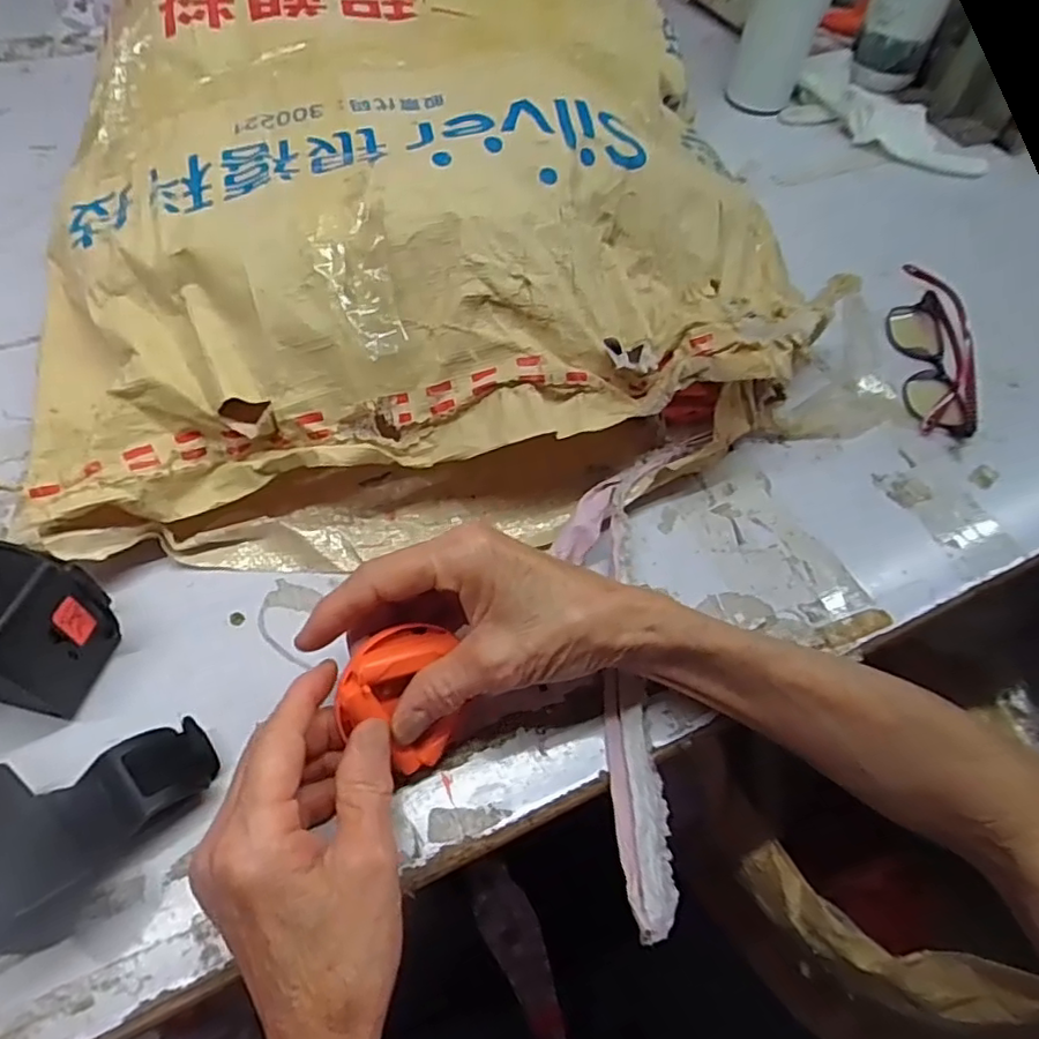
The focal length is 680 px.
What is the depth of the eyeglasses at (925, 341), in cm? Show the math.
Edges: (911, 264), (956, 440)
True span ~ 12.2 cm
Span in the image = sqrt((956 - 911)**2 + (440 - 264)**2) = 182 px
Depth = focal length * true span / span in the image = 680 * 12.2 / 182 = 45.6 cm
